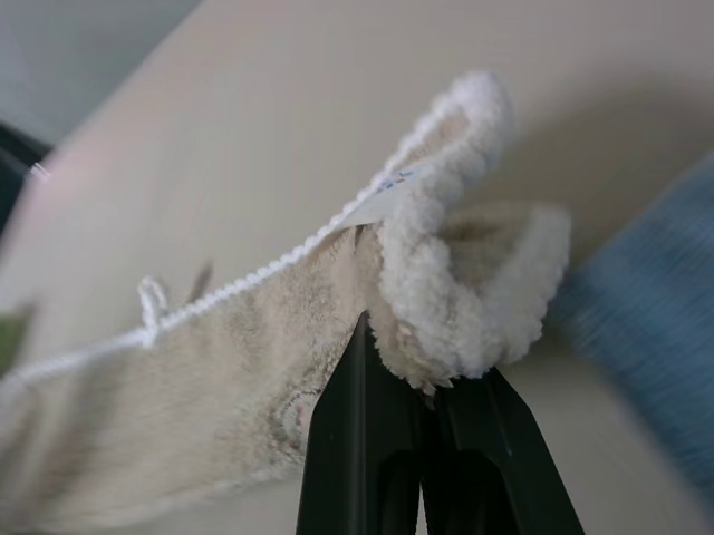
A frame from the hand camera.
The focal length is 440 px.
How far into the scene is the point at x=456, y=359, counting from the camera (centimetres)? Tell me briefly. Depth: 6.3cm.
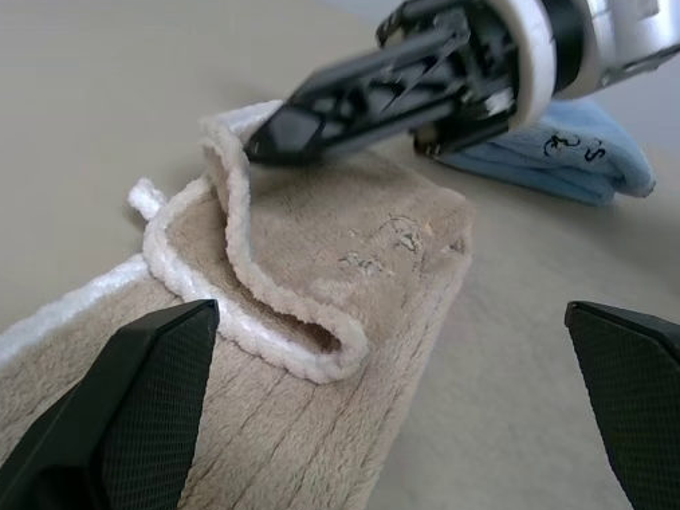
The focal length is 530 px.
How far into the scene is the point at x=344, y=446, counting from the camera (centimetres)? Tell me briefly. Depth: 15.0cm.
